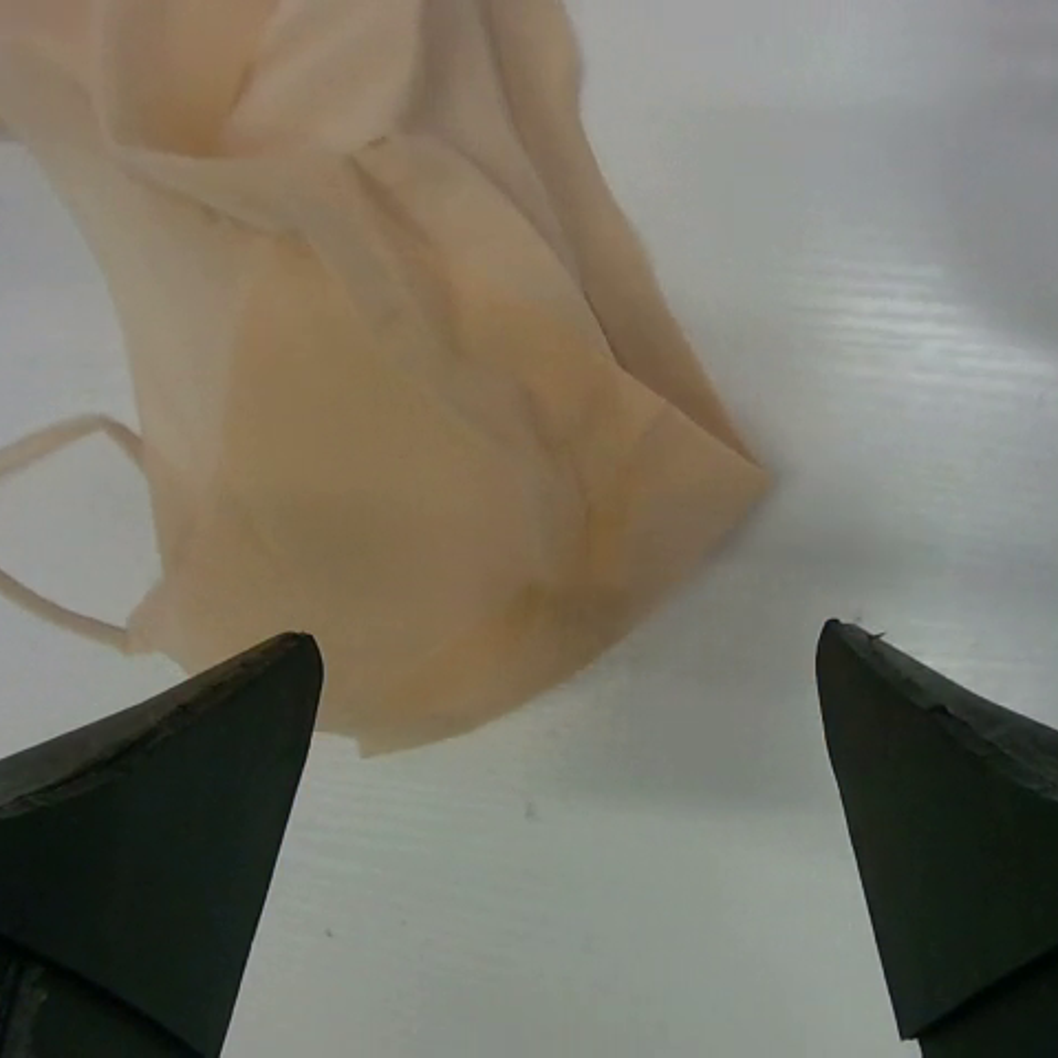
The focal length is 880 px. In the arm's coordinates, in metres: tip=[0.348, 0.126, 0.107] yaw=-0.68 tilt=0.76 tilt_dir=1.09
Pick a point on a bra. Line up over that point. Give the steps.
Bra: pixel (373, 353)
Where the gripper would land: (636, 568)
Gap right in the image ≈ -0.060 m
Gap up in the image ≈ 0.055 m
Image right, in the arm's axes = (cos(yaw), sin(yaw)) = (cos(-0.68), sin(-0.68)) = (0.778, -0.629)
Image up, in the arm's axes = (-sin(yaw), cos(yaw)) = (0.629, 0.778)
Move = gap right · image right + gap up · image up = -0.060 · (0.778, -0.629) + 0.055 · (0.629, 0.778) = (-0.012, 0.081) m
Goal = tip + move = (0.348, 0.126) + (-0.012, 0.081) = (0.336, 0.207) m
Distance to move = √((-0.012)² + 0.081²) = 0.082 m
Lined up already (within 0.02 m)? 0.082 ≥ 0.02, so no
